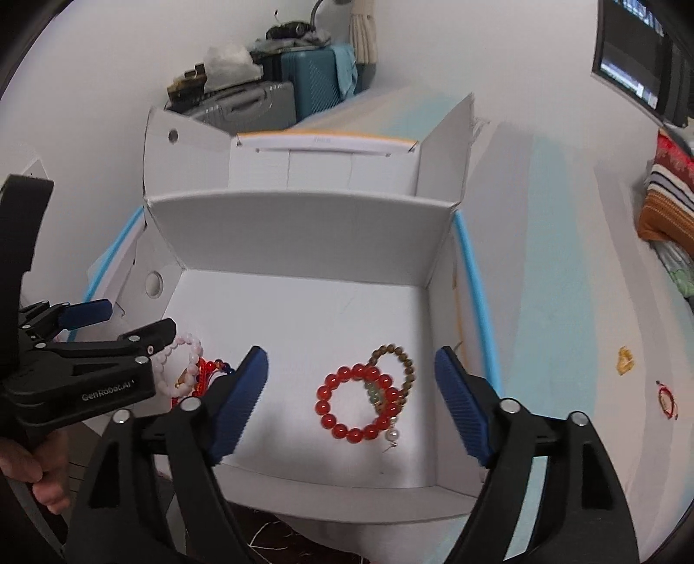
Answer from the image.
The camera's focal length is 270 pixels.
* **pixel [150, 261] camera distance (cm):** 25
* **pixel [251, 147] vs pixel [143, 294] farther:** pixel [251, 147]
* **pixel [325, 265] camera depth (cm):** 29
